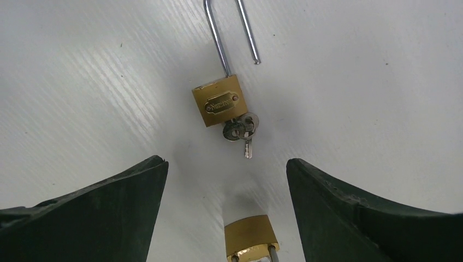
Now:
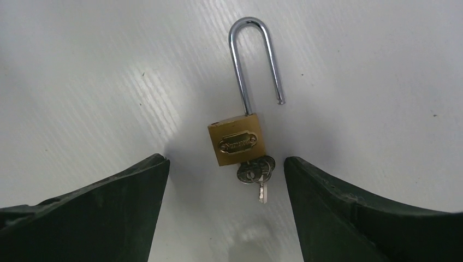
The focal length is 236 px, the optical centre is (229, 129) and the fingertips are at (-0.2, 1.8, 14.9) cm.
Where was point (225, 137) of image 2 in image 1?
[209, 98]
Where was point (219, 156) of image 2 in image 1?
[205, 117]
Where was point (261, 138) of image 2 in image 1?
[242, 97]
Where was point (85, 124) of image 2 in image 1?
[66, 101]
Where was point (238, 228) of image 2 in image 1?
[227, 183]
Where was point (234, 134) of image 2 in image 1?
[217, 94]
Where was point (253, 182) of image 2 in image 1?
[238, 138]
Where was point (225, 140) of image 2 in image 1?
[210, 101]
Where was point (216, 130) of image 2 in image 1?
[200, 92]
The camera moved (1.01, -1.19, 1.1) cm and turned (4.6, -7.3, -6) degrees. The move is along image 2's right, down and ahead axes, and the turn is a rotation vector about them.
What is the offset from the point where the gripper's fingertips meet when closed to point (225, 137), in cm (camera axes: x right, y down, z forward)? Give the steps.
Same point in image 1: (209, 98)
Lens distortion: small
Corrected for the turn = (209, 98) rotated by (-4.6, 7.3, 6) degrees = (241, 117)
Parallax in y = 117 - 137 = -20 px
Pixels from centre = 117 - 129 = -12 px
Depth = (focal length * move down - pixels from centre * move ahead) / parallax = (236 * (-1.19) - (-12) * 1.1) / (-20) = (-280.84 - (-13.2)) / (-20) = -267.64 / (-20) = 13.4 cm
Right of the camera = (x - centre x) * depth / focal length = (225 - 229) * 13.4 / 236 = -0.2 cm
Down from the camera = (y - centre y) * depth / focal length = (137 - 129) * 13.4 / 236 = 0.5 cm
Offset = (right, down, depth) - fingertips = (-0.2, 0.5, 13.4) - (-0.2, 1.8, 14.9) = (0.0, -1.3, -1.5) cm
Would closing now pinch that exact spot? no
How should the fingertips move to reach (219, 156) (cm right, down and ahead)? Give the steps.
Same point in image 1: (205, 117)
Lens distortion: small
Corrected for the turn = (205, 117) rotated by (-4.6, 7.3, 6) degrees = (236, 135)
Parallax in y = 135 - 156 = -21 px
Pixels from centre = 135 - 129 = 6 px
Depth = (focal length * move down - pixels from centre * move ahead) / parallax = (236 * (-1.19) - 6 * 1.1) / (-21) = (-280.84 - 6.6) / (-21) = -287.44 / (-21) = 13.7 cm
Right of the camera = (x - centre x) * depth / focal length = (219 - 229) * 13.7 / 236 = -0.6 cm
Down from the camera = (y - centre y) * depth / focal length = (156 - 129) * 13.7 / 236 = 1.6 cm
Offset = (right, down, depth) - fingertips = (-0.6, 1.6, 13.7) - (-0.2, 1.8, 14.9) = (-0.4, -0.2, -1.2) cm
Would closing now pinch that exact spot? maybe
